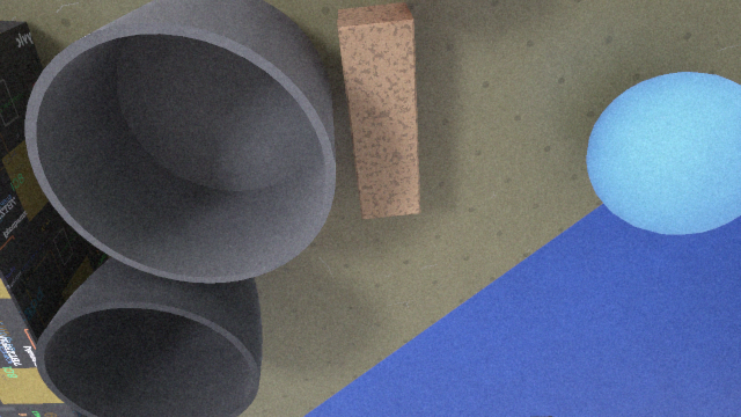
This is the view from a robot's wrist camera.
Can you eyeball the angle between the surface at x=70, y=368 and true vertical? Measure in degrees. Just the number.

4

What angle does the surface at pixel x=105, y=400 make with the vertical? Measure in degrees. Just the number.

3

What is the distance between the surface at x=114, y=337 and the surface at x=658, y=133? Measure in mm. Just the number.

260

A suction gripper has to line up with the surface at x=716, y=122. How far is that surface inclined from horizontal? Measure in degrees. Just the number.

50

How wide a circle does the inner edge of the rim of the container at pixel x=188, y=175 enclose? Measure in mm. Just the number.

92

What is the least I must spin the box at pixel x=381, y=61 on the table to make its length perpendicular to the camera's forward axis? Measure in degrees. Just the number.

85

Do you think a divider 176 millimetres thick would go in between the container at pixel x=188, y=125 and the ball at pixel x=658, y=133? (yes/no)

no

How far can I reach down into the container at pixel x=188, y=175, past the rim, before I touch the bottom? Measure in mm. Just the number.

59

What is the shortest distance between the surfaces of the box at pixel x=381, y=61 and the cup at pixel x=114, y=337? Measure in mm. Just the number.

62

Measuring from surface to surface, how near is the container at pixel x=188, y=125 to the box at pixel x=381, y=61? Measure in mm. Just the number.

6

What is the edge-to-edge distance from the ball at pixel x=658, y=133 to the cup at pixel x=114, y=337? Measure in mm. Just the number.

160

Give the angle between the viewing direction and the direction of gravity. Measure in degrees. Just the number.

35

